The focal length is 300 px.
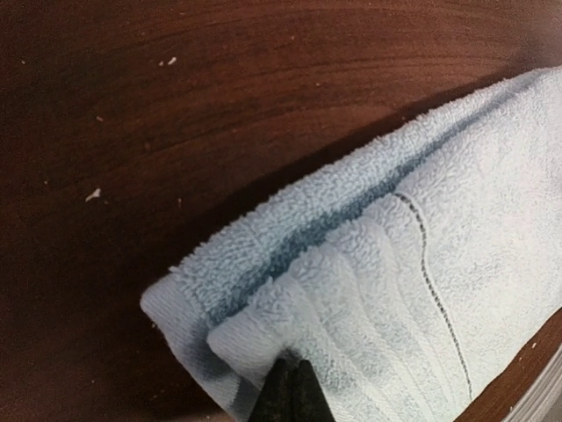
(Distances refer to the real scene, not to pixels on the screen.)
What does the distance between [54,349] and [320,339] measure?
9.4 cm

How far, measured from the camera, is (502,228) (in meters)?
0.124

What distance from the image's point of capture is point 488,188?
0.115 m

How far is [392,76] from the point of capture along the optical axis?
0.107 m

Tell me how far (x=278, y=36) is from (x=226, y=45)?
0.019m

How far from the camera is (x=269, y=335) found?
8.1 centimetres

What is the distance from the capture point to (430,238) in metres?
0.102

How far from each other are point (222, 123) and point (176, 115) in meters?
0.015

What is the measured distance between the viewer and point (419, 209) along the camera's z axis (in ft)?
0.322

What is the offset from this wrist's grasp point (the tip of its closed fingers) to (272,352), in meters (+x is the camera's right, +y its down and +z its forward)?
(-0.006, -0.014, -0.011)

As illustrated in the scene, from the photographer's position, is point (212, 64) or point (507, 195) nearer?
point (212, 64)

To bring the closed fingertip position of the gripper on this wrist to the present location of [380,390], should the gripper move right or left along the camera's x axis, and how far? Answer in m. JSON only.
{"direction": "right", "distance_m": 0.037}

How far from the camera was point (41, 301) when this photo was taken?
72 mm

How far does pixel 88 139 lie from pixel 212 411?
104 mm

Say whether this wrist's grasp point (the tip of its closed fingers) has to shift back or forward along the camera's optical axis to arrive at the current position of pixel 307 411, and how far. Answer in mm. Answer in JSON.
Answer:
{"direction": "back", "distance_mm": 30}

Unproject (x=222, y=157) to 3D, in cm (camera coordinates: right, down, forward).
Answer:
(-2.0, -1.9, 8.8)

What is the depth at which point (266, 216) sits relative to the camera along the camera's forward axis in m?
0.089

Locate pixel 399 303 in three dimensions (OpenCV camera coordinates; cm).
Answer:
(4.1, 3.1, 10.1)

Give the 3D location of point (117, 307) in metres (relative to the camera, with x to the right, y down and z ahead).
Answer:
(-0.055, 0.028, 0.081)

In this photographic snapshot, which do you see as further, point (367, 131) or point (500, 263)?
point (500, 263)

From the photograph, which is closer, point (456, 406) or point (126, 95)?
point (126, 95)

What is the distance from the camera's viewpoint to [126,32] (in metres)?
0.073

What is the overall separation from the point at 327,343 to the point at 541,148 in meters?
0.168

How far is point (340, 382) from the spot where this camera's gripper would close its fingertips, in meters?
0.019

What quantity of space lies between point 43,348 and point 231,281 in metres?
0.075
